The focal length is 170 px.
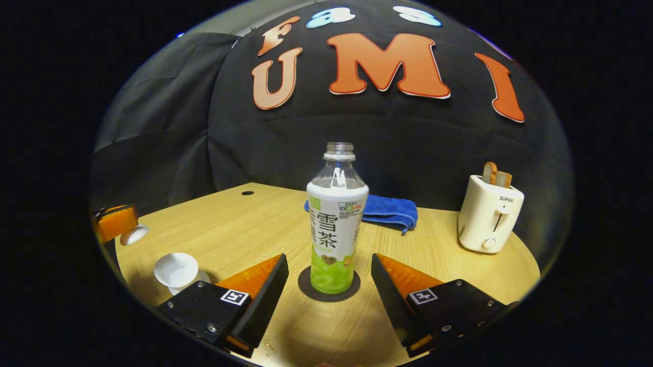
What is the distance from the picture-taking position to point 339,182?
130mm

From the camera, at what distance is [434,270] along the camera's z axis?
199 mm

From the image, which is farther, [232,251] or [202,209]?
[202,209]

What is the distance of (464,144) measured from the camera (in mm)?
295

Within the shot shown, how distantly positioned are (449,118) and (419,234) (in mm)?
335

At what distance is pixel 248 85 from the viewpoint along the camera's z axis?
20.78 inches

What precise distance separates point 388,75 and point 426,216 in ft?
1.486

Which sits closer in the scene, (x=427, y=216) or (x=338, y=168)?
(x=338, y=168)

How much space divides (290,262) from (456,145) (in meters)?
0.481

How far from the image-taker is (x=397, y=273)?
9.9 cm

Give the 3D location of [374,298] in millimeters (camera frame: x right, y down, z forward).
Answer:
(62, 169, 165)

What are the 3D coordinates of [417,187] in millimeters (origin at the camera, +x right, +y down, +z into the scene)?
(252, -2, 416)

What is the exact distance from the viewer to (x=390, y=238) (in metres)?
0.314

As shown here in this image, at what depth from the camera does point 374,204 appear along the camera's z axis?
1.375 ft

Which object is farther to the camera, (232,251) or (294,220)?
(294,220)

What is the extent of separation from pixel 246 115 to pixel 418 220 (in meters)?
0.766

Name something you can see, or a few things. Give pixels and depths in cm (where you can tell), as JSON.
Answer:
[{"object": "seemingly dark coaster", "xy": [303, 286], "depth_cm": 18.9}, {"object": "dark round coaster", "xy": [329, 297], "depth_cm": 16.9}, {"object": "toaster", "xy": [489, 214]}, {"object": "open white teacup", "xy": [176, 270]}, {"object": "uncapped water bottle", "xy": [336, 219]}]

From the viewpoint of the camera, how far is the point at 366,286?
0.625 feet
